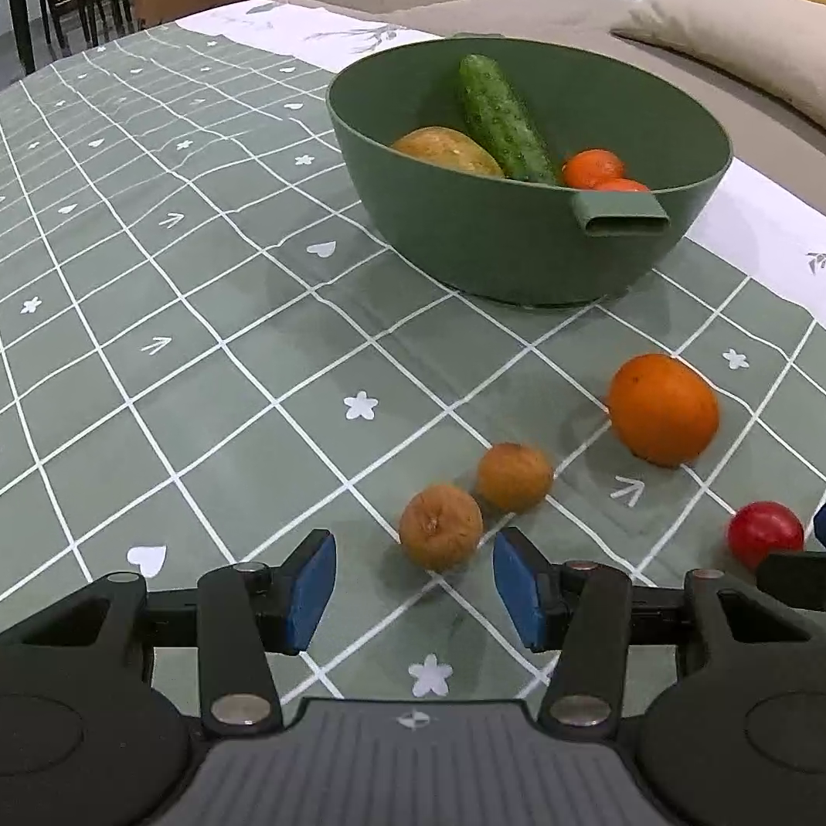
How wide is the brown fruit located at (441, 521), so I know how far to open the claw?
Roughly 2.6 cm.
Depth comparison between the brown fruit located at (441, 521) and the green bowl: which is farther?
The green bowl.
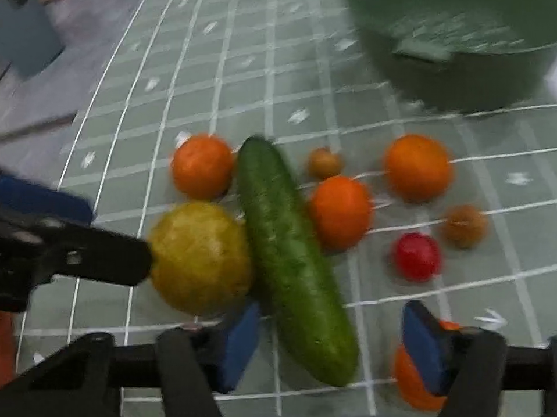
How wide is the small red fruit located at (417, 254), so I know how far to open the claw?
Roughly 2.7 cm.
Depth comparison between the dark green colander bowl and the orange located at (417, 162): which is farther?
The dark green colander bowl.
